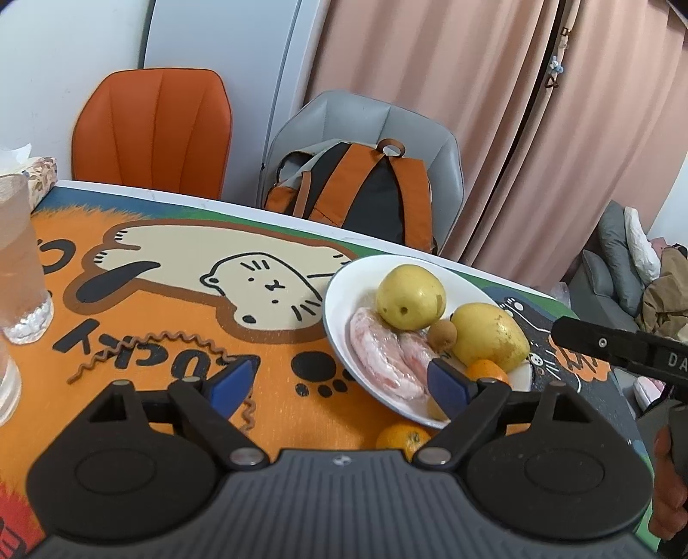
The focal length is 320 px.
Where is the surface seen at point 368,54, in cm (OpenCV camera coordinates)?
(12.0, -99.5, 110.7)

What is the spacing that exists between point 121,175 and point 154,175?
10.9cm

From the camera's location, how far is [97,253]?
0.278 m

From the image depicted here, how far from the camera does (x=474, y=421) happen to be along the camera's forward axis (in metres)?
0.071

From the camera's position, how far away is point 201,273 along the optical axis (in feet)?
0.993

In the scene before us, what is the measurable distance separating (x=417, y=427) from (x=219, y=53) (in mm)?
1040

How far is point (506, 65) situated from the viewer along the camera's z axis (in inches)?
41.19

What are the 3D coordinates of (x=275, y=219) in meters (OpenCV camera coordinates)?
(-0.088, -0.091, 0.423)

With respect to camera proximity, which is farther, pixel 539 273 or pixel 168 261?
pixel 539 273

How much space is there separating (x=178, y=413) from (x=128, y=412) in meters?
0.015

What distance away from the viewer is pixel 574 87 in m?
1.020

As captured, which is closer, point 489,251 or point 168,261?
point 168,261

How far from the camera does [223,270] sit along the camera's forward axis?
0.317 m

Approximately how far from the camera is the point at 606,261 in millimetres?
1519

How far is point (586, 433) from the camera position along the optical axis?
0.053 meters

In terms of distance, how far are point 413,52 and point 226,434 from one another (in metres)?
1.492

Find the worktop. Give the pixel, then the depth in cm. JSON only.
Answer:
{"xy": [172, 344], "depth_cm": 23.0}

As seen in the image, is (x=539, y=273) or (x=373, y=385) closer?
(x=373, y=385)
